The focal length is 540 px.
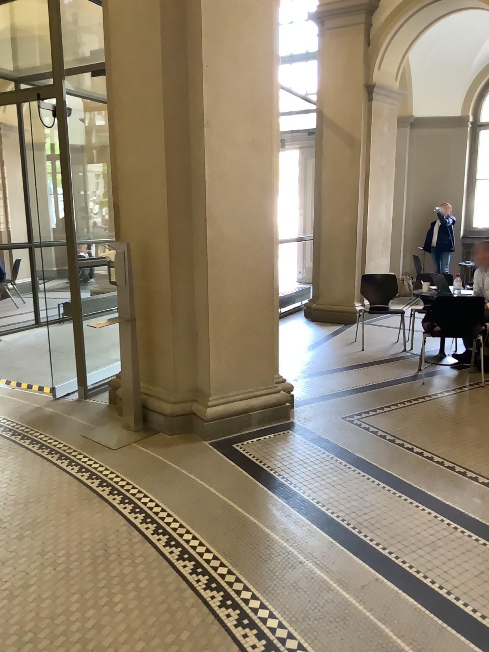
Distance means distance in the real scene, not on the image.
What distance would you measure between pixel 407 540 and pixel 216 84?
2852 mm

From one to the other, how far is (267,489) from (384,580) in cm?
90

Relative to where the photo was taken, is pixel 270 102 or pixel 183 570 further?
pixel 270 102

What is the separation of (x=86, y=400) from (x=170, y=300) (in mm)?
1372

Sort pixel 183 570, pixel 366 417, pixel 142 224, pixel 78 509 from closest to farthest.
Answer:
1. pixel 183 570
2. pixel 78 509
3. pixel 142 224
4. pixel 366 417

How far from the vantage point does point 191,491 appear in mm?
3031

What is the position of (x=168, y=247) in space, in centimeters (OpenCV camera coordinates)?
(-54, -53, 376)

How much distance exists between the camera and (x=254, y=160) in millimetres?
3643

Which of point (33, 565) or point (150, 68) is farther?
point (150, 68)

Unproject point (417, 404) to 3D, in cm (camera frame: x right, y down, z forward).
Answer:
(139, 65, 437)

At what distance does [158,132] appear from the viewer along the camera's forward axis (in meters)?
3.63

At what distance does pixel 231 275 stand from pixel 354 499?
5.42ft

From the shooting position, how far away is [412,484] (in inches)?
122

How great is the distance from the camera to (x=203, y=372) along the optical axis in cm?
378

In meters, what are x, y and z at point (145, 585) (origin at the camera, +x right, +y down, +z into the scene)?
(-0.42, 1.09, 2.27)

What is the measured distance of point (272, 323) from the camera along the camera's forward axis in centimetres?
398

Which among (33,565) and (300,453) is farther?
(300,453)

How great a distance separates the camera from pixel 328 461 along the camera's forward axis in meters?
3.40

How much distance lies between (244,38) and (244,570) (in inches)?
122

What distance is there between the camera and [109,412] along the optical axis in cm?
427

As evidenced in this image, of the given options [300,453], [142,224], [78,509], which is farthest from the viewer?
[142,224]

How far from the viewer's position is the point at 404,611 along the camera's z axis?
2115 mm

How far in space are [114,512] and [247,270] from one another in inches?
70.6
